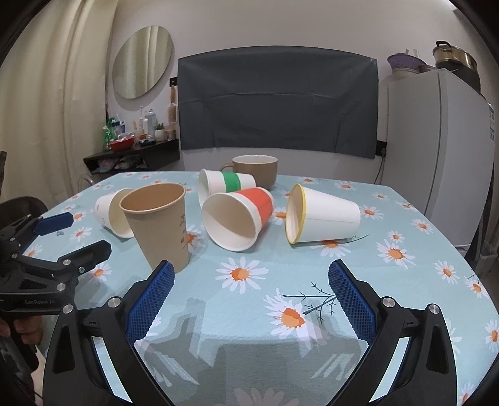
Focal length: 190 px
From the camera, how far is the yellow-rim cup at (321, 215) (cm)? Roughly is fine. 21
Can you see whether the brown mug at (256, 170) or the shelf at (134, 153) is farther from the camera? shelf
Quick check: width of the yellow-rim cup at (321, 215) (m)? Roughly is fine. 0.06
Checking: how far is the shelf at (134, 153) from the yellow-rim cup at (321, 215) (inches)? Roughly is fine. 39
